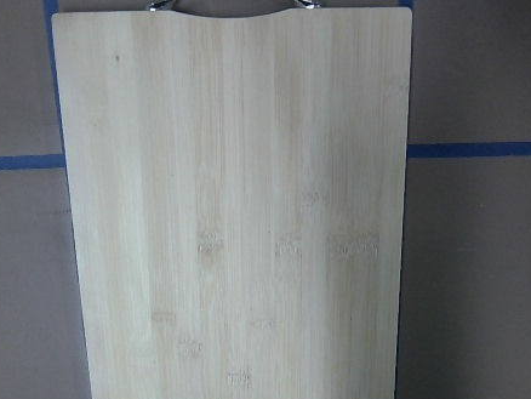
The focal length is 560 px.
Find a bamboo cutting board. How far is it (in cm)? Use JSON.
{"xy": [237, 146], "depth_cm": 39.0}
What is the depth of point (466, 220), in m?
0.41
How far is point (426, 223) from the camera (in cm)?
41.3
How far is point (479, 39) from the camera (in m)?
0.38
